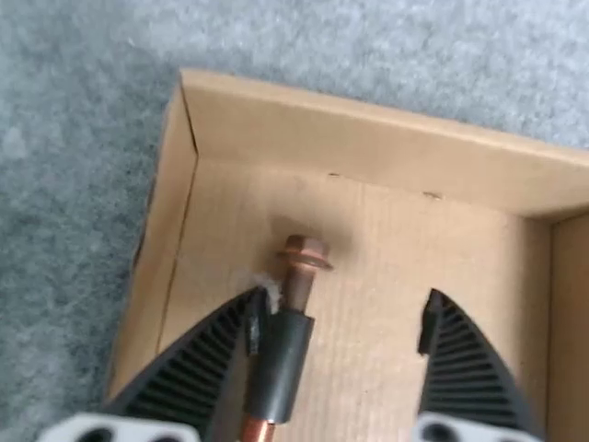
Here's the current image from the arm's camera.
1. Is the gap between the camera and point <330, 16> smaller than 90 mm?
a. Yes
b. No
b
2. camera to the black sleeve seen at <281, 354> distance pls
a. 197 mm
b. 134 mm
b
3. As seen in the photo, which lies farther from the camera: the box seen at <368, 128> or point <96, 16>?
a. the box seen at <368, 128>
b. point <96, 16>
b
